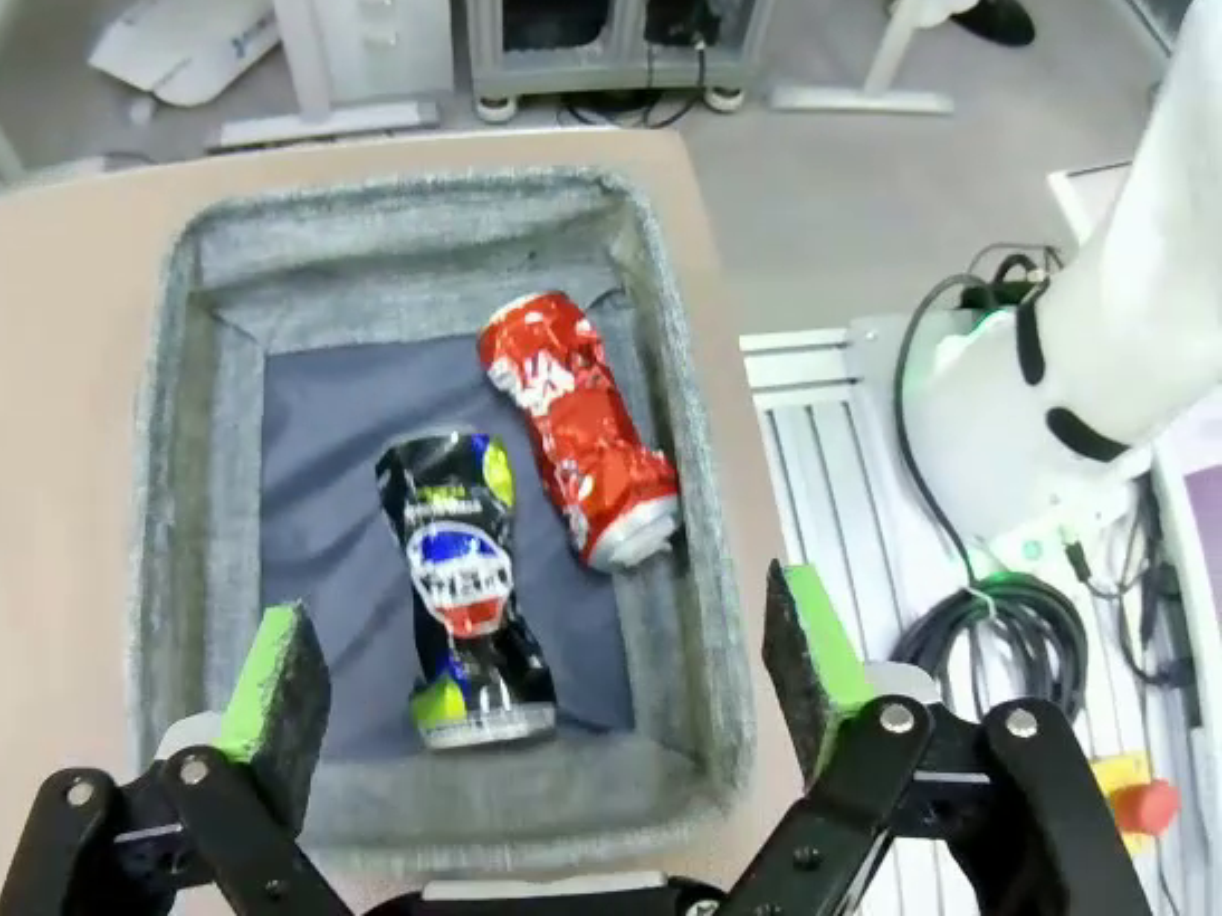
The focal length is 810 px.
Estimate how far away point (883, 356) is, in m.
0.559
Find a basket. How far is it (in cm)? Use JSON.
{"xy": [197, 425], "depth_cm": 36.2}
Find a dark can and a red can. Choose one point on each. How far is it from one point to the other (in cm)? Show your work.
Dark can: pixel (459, 593), depth ≈ 30.4 cm
Red can: pixel (575, 430), depth ≈ 34.5 cm
Difference across the image ≈ 7.7 cm
Depth difference = 34.5 - 30.4 = 4.1 cm
Total distance = √(difference across the image² + depth difference²) = √(7.7² + 4.1²) = 8.7 cm
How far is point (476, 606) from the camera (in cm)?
30.3
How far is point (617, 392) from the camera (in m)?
0.360
